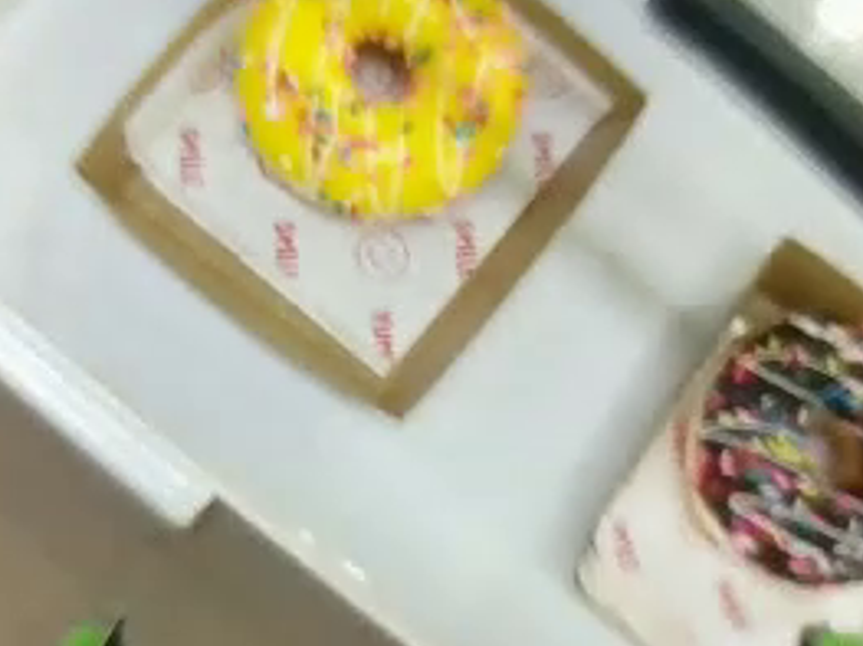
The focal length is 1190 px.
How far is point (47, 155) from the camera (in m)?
0.37
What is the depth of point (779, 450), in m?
0.37
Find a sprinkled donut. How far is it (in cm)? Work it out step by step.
Pixel: (378, 77)
Edge pixels: (237, 80), (523, 80)
Apparent size = 523 - 237 = 286 px
True size ≈ 9.2 cm
Distance from the camera = focal length × true size / apparent size = 1190 × 9.2 / 286 = 38.3 cm
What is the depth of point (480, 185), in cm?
40.0
